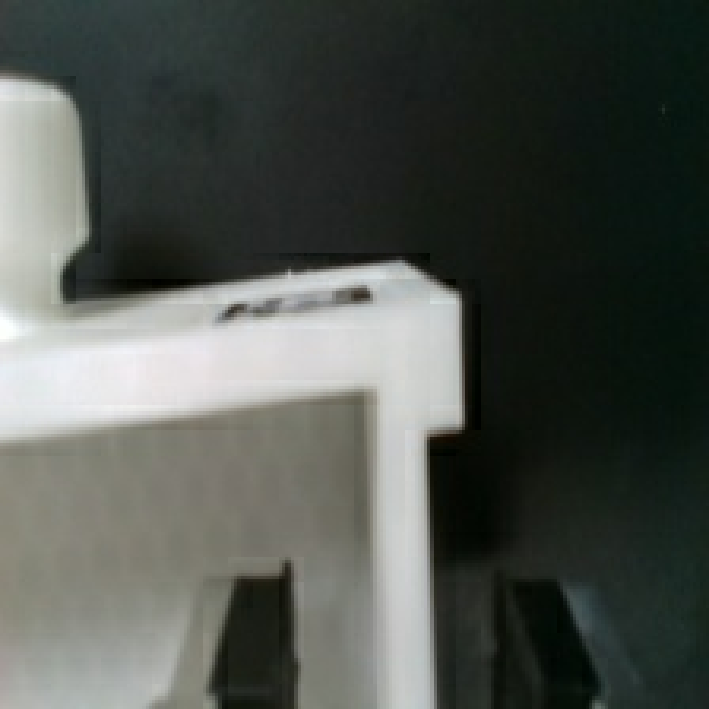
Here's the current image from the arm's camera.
depth of the surface at x=482, y=400
Answer:
9.7 cm
What's the z-distance of the surface at x=340, y=45 from the camera?
Answer:
9.0 cm
Estimate how far from the lens the surface at x=545, y=93 is.
Answer:
9.3 cm
The surface at x=77, y=286 is how far from the camera?
Answer:
9.1 cm
What's the depth to the surface at x=640, y=403?
Answer:
9.8 cm
camera to the surface at x=644, y=216 distance pls
Answer:
9.6 cm
